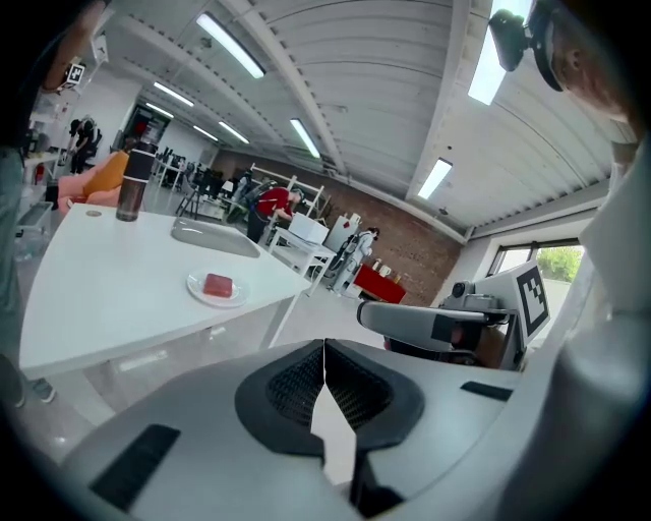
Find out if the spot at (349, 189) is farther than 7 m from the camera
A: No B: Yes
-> A: No
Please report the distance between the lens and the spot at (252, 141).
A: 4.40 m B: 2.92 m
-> A: 4.40 m
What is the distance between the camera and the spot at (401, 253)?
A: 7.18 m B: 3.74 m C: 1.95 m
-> B: 3.74 m
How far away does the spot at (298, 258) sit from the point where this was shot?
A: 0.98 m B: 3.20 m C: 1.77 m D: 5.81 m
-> C: 1.77 m
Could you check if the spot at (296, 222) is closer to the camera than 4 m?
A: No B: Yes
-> B: Yes
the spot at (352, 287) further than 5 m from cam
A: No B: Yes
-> A: No
